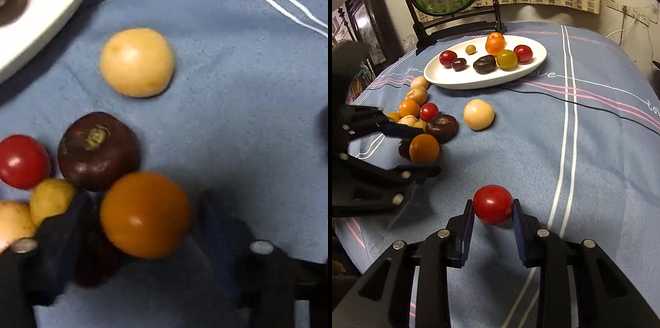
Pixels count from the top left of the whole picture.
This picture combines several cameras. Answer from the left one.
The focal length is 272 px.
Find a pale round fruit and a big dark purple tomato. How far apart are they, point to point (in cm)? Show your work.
Pale round fruit: pixel (136, 62), depth: about 13.1 cm
Big dark purple tomato: pixel (98, 149), depth: about 12.2 cm
Gap in the image plane: about 4.6 cm
Depth gap = 13.1 - 12.2 = 0.9 cm
Distance = sqrt(gap in the image plane^2 + depth gap^2) = sqrt(4.6^2 + 0.9^2) = 4.7 cm
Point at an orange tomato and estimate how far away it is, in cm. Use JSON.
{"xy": [145, 214], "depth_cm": 9.9}
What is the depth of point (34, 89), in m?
0.17
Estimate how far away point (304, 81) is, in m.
0.14
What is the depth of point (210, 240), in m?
0.09
